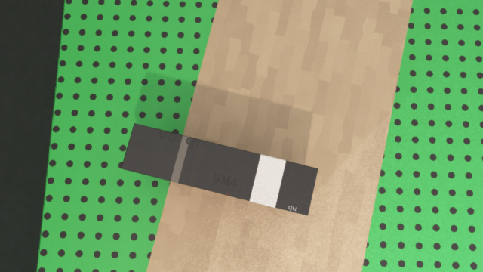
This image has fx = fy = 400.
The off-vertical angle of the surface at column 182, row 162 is 90°.
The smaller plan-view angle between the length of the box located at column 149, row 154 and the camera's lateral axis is 14°.
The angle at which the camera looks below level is 81°.
